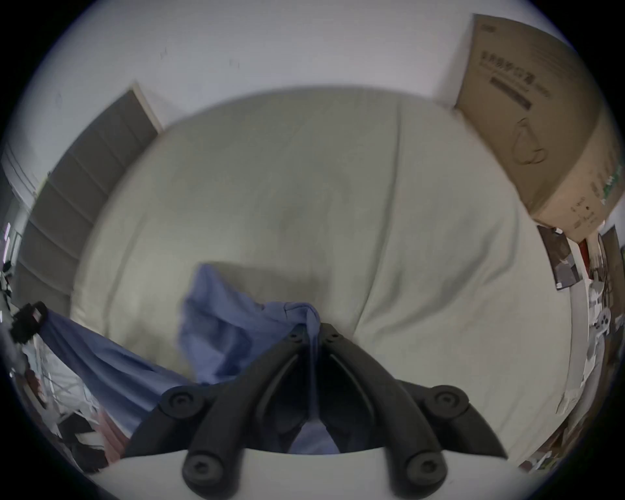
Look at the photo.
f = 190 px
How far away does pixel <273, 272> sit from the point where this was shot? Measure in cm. 22.8
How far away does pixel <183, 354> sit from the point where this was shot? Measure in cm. 18.9
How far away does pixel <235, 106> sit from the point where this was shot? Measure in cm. 53.3
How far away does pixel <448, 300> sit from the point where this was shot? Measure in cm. 18.6
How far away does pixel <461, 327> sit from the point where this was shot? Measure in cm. 16.9
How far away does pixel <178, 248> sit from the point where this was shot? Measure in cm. 26.4
